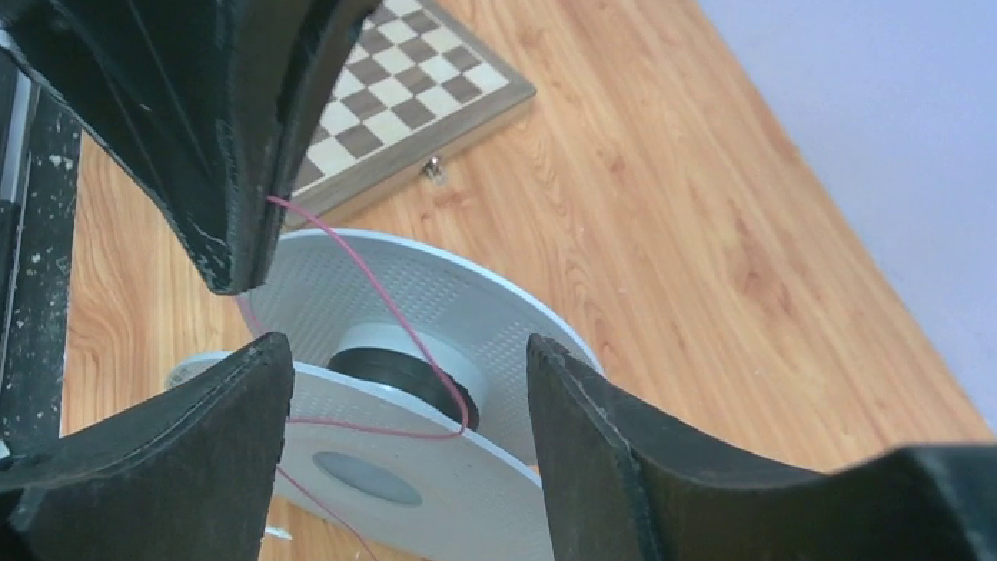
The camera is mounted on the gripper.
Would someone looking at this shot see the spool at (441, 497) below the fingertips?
yes
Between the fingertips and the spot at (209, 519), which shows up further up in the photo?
the fingertips
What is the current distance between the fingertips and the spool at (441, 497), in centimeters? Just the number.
12.9
